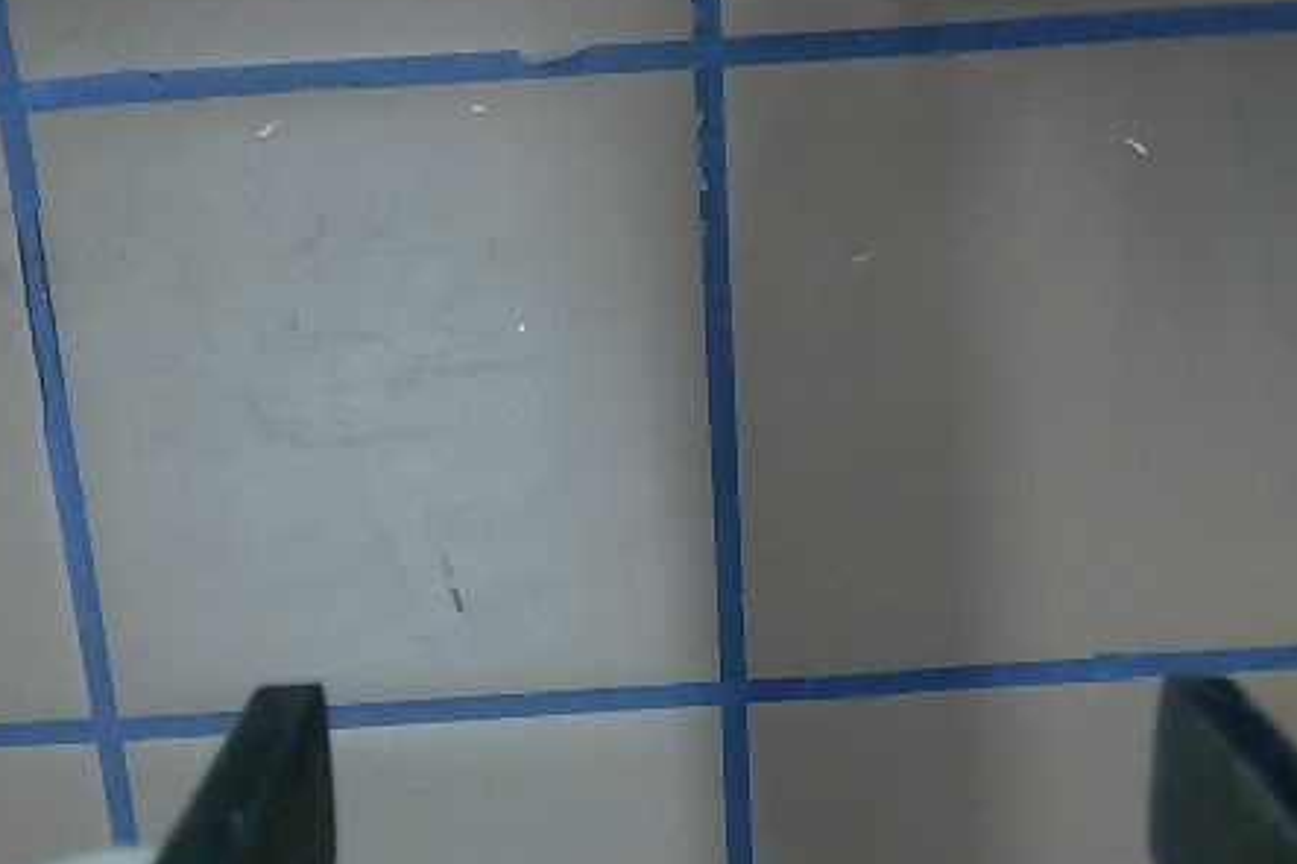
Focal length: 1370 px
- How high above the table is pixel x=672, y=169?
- 0.0 cm.
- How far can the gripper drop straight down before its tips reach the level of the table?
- 33.8 cm.
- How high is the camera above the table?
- 48.4 cm.
